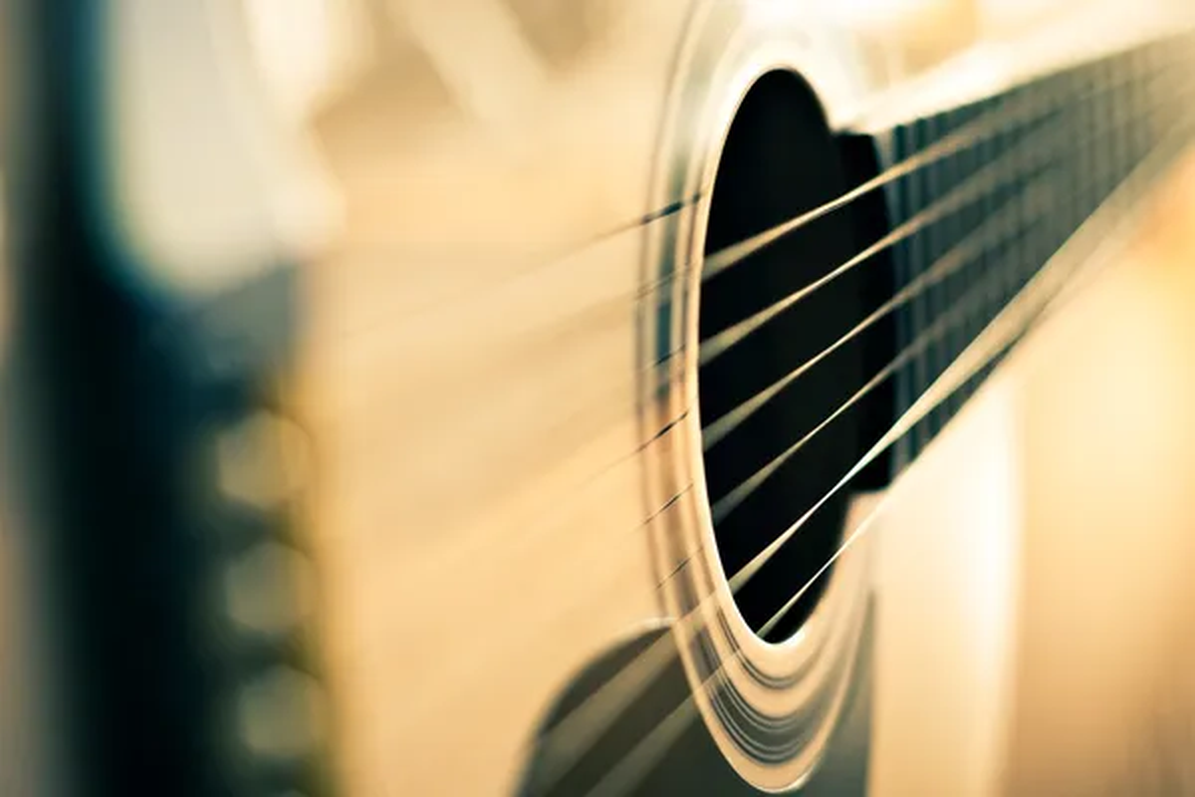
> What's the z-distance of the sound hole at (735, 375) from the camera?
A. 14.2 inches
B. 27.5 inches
A. 14.2 inches
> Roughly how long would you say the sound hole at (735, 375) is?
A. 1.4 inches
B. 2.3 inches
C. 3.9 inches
C. 3.9 inches
